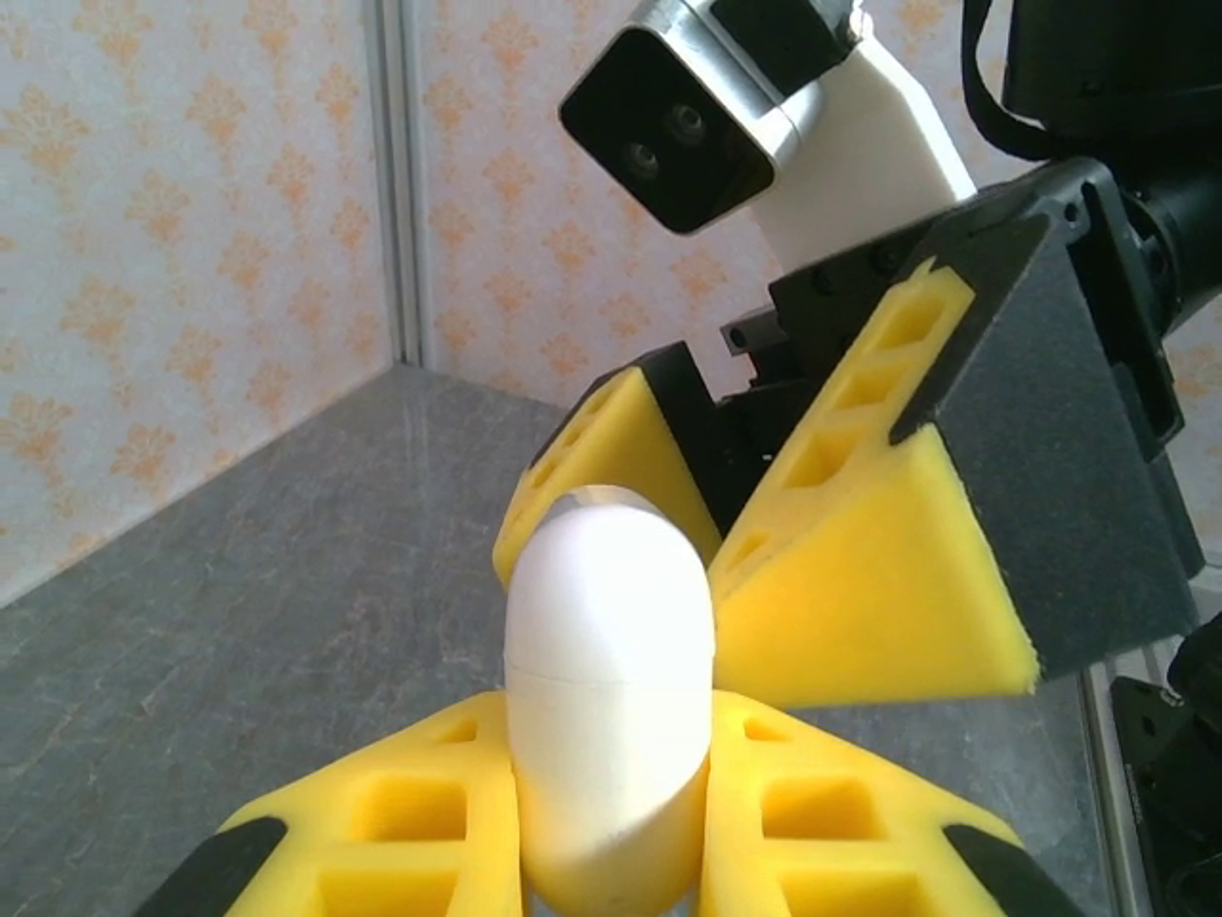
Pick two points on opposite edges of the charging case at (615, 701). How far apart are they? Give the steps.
True size: about 1.9 cm
Edge pixels: (506, 701), (711, 701)
Apparent size = 711 - 506 = 205 px
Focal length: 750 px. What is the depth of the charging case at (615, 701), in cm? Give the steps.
Distance from the camera = focal length * true size / apparent size = 750 * 1.9 / 205 = 7.0 cm
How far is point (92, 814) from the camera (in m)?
0.398
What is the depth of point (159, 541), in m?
0.585
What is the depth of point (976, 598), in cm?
8.4
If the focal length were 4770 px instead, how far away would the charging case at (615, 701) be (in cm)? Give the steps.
Distance from the camera = focal length * true size / apparent size = 4770 * 1.9 / 205 = 44.2 cm
